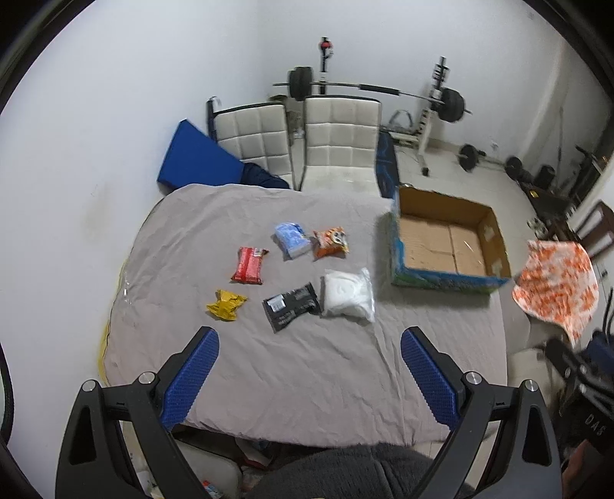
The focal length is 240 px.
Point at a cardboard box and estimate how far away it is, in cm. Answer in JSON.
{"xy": [448, 243], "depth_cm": 62.4}
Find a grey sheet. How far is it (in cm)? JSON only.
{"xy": [333, 382], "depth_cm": 43.4}
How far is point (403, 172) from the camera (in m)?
1.855
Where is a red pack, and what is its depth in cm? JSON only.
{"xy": [250, 257], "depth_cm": 57.1}
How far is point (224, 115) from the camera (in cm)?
96.5
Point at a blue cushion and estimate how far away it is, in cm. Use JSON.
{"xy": [192, 160], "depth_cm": 83.3}
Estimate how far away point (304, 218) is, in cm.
67.0
